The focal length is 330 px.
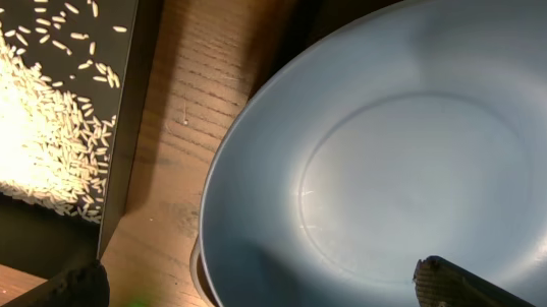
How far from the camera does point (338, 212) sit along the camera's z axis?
18.5cm

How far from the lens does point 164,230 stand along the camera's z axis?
20.2 cm

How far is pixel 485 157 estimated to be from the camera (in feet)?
0.545

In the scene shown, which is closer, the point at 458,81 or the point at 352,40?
the point at 352,40

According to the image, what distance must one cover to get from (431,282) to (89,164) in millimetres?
178

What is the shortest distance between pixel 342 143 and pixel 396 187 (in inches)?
1.51

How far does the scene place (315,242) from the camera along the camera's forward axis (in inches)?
7.61

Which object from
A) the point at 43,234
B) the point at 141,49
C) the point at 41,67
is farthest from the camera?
the point at 43,234

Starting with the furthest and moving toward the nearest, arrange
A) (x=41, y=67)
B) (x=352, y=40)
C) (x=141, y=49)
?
1. (x=41, y=67)
2. (x=141, y=49)
3. (x=352, y=40)

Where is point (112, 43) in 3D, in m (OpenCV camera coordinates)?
(-0.077, -0.053, 0.156)

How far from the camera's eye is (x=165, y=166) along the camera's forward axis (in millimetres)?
183

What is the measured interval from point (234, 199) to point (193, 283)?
10.1 cm

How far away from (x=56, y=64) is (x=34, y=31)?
0.058 ft

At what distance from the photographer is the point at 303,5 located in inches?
5.73

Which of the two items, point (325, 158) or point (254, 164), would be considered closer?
point (254, 164)

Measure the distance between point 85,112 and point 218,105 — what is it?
2.86 inches

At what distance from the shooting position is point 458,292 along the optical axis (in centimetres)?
7.3

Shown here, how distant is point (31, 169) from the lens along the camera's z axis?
0.615 ft

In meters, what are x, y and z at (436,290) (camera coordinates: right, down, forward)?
(0.040, 0.034, 0.082)

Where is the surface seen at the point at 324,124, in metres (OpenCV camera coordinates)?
(0.024, -0.014, 0.161)

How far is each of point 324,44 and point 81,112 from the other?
0.136 metres

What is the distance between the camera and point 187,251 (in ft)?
0.681

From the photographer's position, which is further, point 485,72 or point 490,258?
point 490,258
